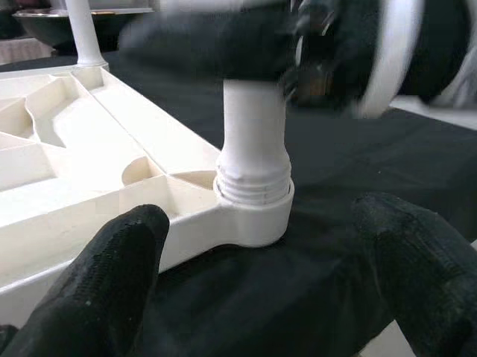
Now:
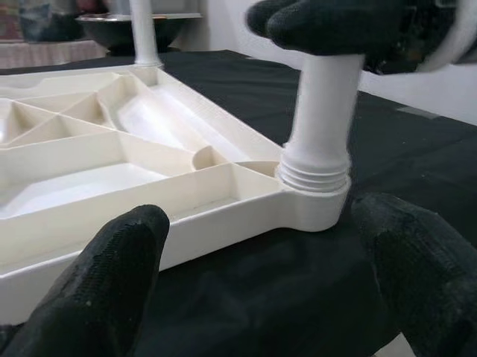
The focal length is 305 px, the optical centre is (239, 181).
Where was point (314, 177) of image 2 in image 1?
[253, 188]
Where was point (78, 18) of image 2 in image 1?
[16, 14]
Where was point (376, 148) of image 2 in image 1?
[331, 145]
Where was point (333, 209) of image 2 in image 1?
[278, 220]
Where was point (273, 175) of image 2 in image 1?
[211, 187]
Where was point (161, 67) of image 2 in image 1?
[105, 67]
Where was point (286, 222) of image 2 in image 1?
[228, 238]
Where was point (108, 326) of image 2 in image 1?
on the gripper
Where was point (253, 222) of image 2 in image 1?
[190, 242]
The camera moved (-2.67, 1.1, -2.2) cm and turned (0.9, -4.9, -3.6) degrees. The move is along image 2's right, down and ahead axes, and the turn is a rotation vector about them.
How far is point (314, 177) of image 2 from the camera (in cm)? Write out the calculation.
In image 1: (253, 188)
Lens distortion: small
Without the rotation = (253, 188) rotated by (-0.9, 4.9, 3.6) degrees = (279, 195)
Disparity in x = 279 - 314 = -35 px
Pixels from centre = 279 - 239 = 40 px
Depth = (focal length × move right - pixels from centre × move ahead) / disparity = (305 × (-2.67) - 40 × (-2.2)) / (-35) = (-814.35 - (-88)) / (-35) = -726.35 / (-35) = 20.8 cm
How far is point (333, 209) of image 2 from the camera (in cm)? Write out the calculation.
In image 1: (278, 220)
Lens distortion: small
Without the rotation = (278, 220) rotated by (-0.9, 4.9, 3.6) degrees = (302, 229)
Disparity in x = 302 - 333 = -31 px
Pixels from centre = 302 - 239 = 63 px
Depth = (focal length × move right - pixels from centre × move ahead) / disparity = (305 × (-2.67) - 63 × (-2.2)) / (-31) = (-814.35 - (-138.6)) / (-31) = -675.75 / (-31) = 21.8 cm
